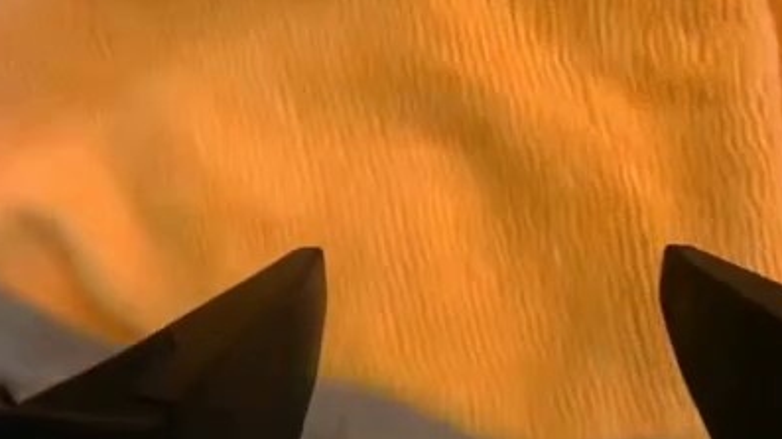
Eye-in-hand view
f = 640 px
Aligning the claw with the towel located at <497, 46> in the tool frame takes 0.001m right and 0.031m up.
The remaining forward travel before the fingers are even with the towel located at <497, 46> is 0.042m.
